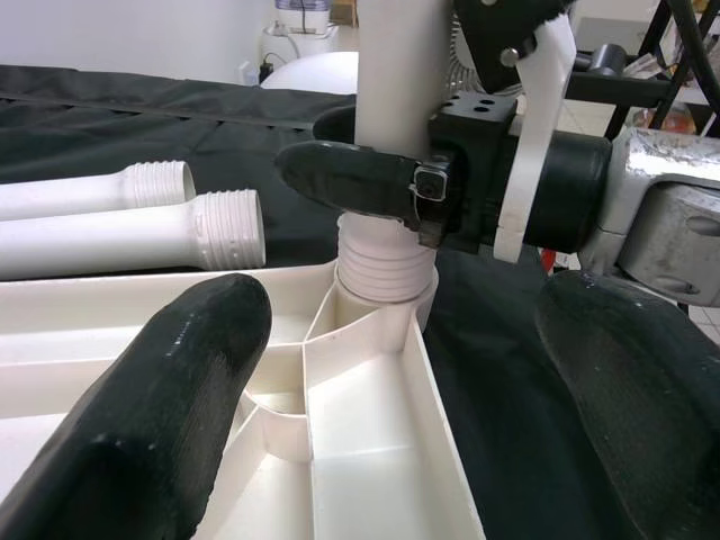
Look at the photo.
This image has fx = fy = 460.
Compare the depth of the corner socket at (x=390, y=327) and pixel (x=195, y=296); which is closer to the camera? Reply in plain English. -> Of the two, the corner socket at (x=390, y=327) and pixel (x=195, y=296), the one nearest the camera is pixel (x=195, y=296).
